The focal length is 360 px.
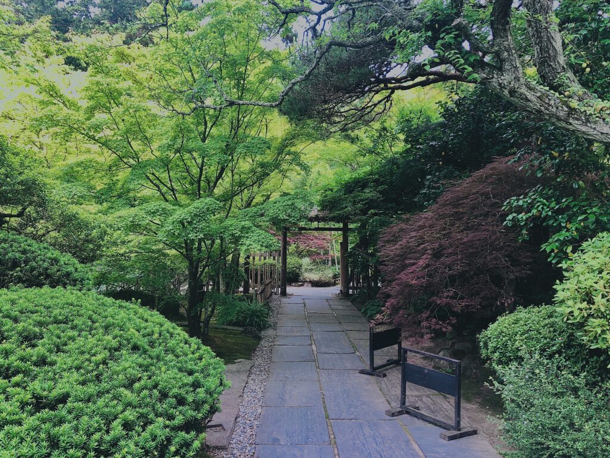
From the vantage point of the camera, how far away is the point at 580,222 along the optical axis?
3.34 m

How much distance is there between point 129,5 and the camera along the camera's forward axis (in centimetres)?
1575

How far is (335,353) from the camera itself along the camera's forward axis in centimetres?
574

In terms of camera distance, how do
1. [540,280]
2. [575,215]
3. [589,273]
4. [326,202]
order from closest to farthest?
[589,273] → [575,215] → [540,280] → [326,202]

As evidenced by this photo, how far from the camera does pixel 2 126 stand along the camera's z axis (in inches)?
287

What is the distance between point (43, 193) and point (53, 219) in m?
0.37

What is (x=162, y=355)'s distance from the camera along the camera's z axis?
2307 mm

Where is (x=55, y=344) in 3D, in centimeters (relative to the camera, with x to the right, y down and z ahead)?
(-149, 69, 213)

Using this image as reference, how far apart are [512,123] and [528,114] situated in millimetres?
480

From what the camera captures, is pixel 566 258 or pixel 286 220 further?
pixel 286 220

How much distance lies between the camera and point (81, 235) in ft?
16.2

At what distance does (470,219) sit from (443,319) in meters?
1.58

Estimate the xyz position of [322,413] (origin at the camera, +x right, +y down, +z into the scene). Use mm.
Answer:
(179, 1875, 3627)

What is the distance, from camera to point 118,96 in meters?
5.07

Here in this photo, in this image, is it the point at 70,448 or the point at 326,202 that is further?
the point at 326,202

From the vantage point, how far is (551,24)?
11.3 ft

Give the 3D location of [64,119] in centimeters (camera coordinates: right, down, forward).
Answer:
(-319, -145, 471)

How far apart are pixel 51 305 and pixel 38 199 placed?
2.58m

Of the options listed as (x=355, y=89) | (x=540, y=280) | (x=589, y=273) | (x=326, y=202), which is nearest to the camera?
(x=589, y=273)

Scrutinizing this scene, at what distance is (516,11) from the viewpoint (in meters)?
3.46

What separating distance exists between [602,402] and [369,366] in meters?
3.07

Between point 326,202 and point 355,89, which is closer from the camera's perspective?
point 355,89

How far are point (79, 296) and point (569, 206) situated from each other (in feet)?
15.4
